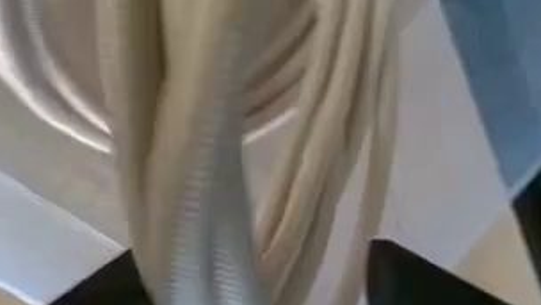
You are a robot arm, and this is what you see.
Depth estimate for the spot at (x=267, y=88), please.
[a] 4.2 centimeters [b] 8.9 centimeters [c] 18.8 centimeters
c
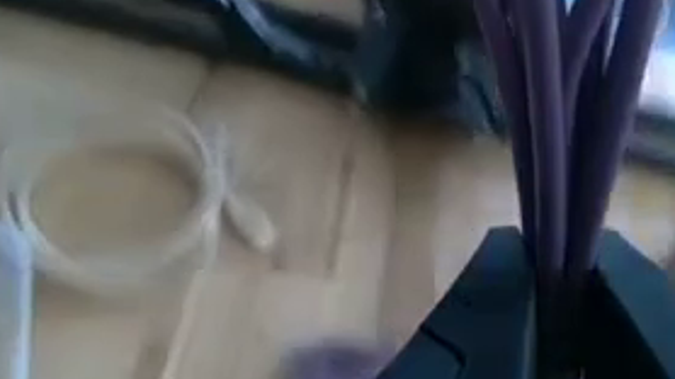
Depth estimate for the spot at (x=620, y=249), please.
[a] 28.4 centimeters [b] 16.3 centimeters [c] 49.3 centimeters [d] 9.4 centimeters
d
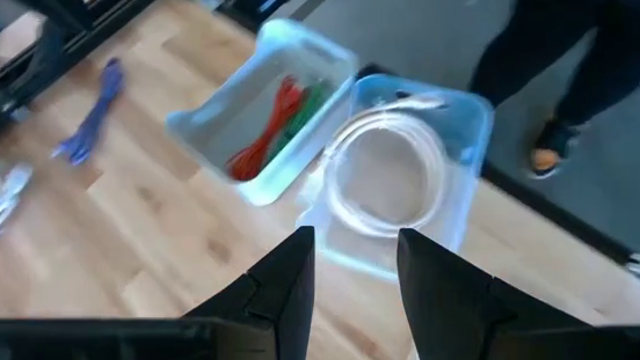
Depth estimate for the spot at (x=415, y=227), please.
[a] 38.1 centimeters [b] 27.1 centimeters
a
